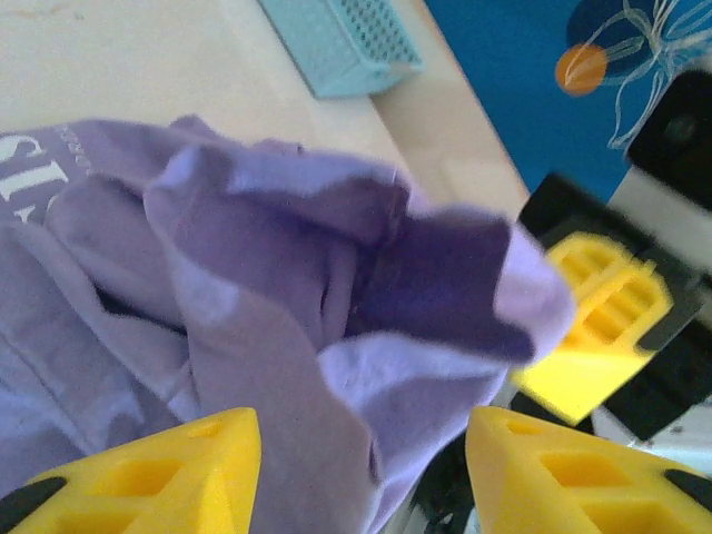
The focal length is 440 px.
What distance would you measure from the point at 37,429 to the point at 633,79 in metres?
0.689

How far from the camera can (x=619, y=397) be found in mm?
179

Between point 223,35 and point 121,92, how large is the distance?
17.1cm

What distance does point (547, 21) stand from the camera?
1.882 feet

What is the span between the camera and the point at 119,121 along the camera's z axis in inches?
11.72

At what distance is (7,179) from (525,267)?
0.868 ft

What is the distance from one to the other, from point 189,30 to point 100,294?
0.318 metres

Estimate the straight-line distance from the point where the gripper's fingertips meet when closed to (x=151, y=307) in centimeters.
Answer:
17.8

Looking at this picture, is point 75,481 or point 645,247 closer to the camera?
point 75,481

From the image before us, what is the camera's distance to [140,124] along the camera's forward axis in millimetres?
301

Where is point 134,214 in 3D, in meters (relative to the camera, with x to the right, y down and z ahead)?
(-0.127, -0.030, 0.248)

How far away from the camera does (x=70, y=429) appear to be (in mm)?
207

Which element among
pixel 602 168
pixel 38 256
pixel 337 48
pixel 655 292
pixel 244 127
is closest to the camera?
pixel 655 292

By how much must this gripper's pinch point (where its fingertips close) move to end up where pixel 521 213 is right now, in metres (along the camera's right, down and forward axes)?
(0.072, -0.059, 0.102)

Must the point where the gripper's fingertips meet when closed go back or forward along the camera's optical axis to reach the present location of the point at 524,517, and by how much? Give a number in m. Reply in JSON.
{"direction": "back", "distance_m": 0.029}

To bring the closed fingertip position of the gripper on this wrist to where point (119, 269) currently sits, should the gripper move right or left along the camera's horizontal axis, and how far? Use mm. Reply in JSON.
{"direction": "left", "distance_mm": 129}

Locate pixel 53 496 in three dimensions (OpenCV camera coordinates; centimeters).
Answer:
(-4.2, 3.2, 6.0)

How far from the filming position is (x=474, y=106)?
2.143ft

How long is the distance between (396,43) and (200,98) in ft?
1.244

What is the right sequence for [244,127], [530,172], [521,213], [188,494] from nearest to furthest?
1. [188,494]
2. [521,213]
3. [244,127]
4. [530,172]

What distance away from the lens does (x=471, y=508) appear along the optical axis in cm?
45.6

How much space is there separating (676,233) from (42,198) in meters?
0.305

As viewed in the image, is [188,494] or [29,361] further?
[29,361]

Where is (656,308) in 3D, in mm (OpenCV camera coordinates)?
(96, 14, 139)

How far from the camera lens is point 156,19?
1.321ft

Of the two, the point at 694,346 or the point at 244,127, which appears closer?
the point at 694,346

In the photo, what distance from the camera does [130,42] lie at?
14.57 inches
